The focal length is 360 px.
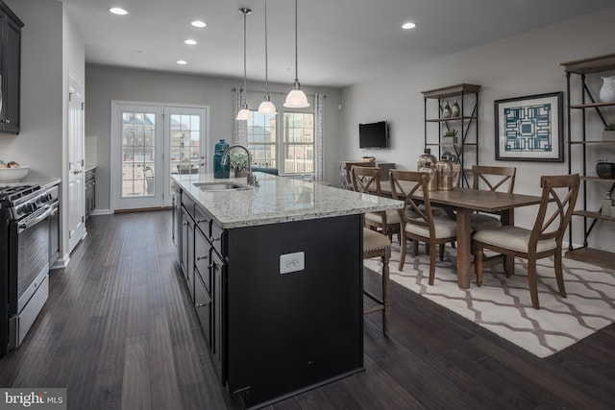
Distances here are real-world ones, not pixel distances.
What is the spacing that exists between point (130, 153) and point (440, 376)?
676cm

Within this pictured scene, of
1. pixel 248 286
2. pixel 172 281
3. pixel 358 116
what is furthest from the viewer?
pixel 358 116

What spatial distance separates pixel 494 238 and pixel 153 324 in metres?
2.57

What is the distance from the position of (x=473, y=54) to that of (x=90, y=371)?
19.2 ft

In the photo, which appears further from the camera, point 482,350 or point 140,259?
point 140,259

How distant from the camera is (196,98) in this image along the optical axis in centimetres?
723

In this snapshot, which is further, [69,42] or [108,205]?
[108,205]

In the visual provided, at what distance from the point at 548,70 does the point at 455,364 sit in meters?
4.14

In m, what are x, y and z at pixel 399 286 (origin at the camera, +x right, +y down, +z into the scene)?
(0.76, 0.68, 2.99)

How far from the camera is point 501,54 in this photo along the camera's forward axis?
16.1ft

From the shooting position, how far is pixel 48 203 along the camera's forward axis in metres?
2.85

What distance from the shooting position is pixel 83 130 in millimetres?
4613

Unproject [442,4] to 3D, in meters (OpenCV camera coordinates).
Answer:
(1.41, -2.10, 3.76)

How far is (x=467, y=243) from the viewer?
292 centimetres

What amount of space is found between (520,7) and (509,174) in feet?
5.94

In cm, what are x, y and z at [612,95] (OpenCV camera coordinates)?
(304, -109, 358)

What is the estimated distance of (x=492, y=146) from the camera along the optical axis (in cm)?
512

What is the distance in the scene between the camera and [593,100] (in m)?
3.93

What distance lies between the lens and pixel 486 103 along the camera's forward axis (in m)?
5.13

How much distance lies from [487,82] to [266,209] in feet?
15.7

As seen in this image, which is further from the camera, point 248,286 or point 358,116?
point 358,116

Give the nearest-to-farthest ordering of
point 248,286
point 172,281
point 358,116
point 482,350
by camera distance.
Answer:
point 248,286 → point 482,350 → point 172,281 → point 358,116

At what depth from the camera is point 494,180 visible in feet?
17.1
